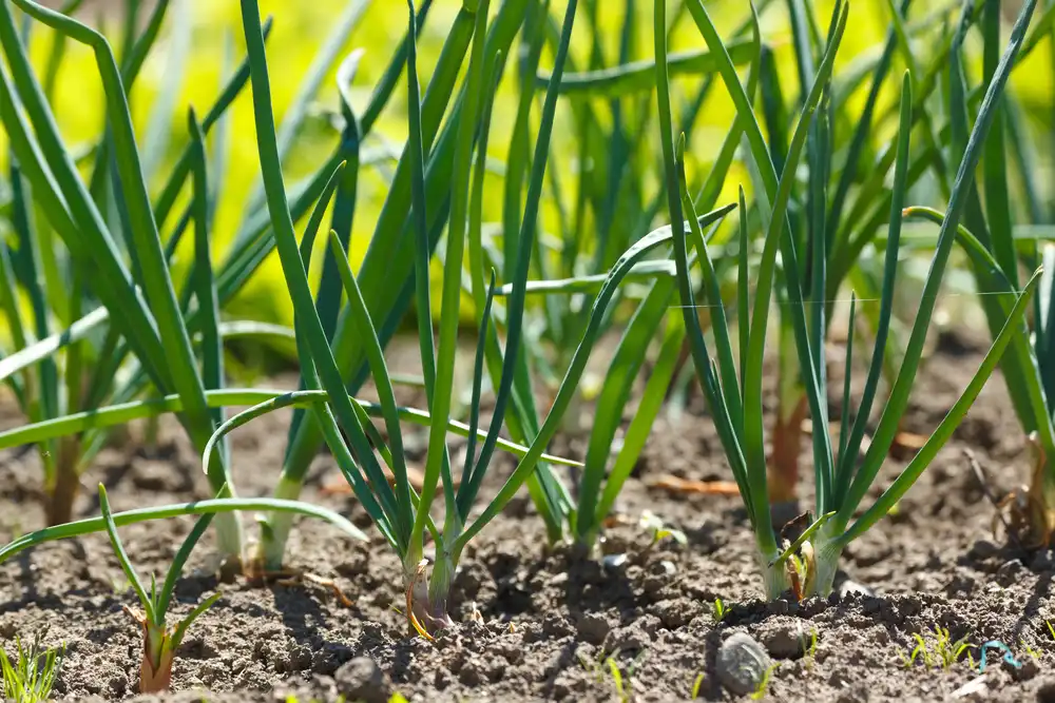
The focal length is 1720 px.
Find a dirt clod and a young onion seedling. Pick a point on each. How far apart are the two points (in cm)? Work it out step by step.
Dirt clod: at (742, 664), depth ~ 88.7 cm
Young onion seedling: at (156, 604), depth ~ 93.0 cm
Difference in the image plane ~ 31.3 cm
Depth difference = 93.0 - 88.7 = 4.3 cm
Distance = sqrt(difference in the image plane**2 + depth difference**2) = sqrt(31.3**2 + 4.3**2) = 31.6 cm
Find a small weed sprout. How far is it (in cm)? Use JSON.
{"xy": [939, 650], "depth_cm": 91.8}
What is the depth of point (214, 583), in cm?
110.0
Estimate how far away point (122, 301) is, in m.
1.032
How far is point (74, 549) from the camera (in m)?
1.190
